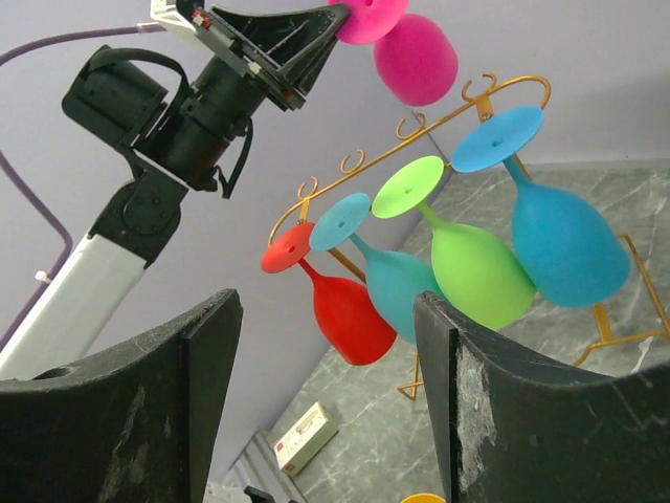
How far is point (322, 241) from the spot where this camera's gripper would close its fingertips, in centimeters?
24.8

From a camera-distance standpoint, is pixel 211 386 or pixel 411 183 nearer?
pixel 211 386

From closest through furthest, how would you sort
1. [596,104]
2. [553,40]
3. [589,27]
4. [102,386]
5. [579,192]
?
[102,386] → [589,27] → [553,40] → [596,104] → [579,192]

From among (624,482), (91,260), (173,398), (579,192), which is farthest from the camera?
(579,192)

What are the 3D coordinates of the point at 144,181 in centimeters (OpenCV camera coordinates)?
(-16.8, -5.7, 34.9)

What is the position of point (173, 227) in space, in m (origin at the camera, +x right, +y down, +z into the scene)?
(-0.154, -0.019, 0.373)

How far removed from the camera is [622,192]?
621mm

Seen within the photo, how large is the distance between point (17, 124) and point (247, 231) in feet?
1.205

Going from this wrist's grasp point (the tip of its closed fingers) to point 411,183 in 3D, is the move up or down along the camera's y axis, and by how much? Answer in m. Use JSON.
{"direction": "up", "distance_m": 0.074}

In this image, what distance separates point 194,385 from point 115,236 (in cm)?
30.0

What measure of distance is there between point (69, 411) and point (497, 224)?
0.772m

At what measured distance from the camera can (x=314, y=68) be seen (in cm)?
36.2

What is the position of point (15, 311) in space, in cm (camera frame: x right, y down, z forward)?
(-48.3, 9.3, 60.0)

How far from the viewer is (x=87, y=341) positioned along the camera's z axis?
36.2 cm

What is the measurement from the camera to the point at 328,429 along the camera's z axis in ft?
2.225

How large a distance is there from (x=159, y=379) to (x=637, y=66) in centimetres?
68.0

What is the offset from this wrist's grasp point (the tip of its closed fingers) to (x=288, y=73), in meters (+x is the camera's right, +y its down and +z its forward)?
(-0.042, -0.163, 0.193)

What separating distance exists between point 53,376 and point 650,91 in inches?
28.20

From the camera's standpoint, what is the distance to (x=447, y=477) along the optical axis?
0.103 m

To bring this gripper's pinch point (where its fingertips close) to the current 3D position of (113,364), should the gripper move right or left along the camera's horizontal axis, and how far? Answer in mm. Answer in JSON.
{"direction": "left", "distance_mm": 42}

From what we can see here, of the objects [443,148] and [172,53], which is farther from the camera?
[443,148]

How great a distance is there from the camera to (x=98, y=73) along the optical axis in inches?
12.37

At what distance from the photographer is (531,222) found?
344 millimetres

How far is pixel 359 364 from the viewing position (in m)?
0.493

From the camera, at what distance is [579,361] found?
1.639 ft

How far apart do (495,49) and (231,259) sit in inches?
22.29

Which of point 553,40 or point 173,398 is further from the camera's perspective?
point 553,40
